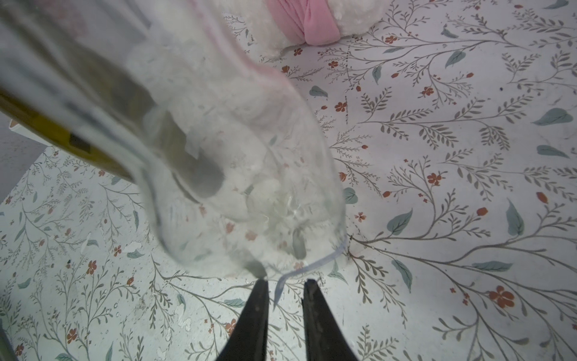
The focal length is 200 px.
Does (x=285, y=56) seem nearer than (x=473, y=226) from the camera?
No

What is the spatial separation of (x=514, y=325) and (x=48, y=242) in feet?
2.038

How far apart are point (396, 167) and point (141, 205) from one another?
1.228ft

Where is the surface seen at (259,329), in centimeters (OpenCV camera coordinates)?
(-0.9, 5.0, 7.1)

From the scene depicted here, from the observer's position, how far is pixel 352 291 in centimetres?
20.2

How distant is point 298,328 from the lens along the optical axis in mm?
202

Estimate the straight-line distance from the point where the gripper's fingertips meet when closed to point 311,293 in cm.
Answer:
1.7

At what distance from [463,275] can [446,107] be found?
17.9cm

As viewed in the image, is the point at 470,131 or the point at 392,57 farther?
the point at 392,57

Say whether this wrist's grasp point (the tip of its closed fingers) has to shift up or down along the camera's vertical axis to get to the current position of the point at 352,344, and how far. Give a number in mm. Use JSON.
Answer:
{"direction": "down", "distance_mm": 95}

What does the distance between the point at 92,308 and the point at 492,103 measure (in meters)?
0.564

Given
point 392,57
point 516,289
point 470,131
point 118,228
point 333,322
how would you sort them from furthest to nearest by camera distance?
1. point 118,228
2. point 392,57
3. point 470,131
4. point 516,289
5. point 333,322

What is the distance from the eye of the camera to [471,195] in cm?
20.5

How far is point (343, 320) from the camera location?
0.642 ft

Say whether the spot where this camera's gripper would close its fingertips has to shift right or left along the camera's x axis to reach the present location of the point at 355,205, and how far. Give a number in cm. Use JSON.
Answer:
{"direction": "right", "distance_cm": 8.0}

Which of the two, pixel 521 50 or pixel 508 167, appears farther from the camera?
pixel 521 50

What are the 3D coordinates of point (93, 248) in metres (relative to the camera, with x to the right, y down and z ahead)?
(-0.301, 0.105, 0.315)

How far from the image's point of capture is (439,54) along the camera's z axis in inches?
10.92

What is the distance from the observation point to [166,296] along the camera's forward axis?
25.3 cm

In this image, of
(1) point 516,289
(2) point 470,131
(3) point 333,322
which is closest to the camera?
(3) point 333,322

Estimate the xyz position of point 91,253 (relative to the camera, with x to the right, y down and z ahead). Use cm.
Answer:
(-30.2, 11.1, 31.2)

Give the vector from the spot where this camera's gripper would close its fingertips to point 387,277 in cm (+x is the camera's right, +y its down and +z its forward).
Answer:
(10.0, 4.2, 10.3)

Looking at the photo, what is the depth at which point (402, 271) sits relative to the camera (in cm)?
19.7

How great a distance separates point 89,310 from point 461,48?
0.605 m

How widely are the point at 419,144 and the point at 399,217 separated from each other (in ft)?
0.287

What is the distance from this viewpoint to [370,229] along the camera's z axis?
219mm

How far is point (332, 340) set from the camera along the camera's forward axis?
6.1 cm
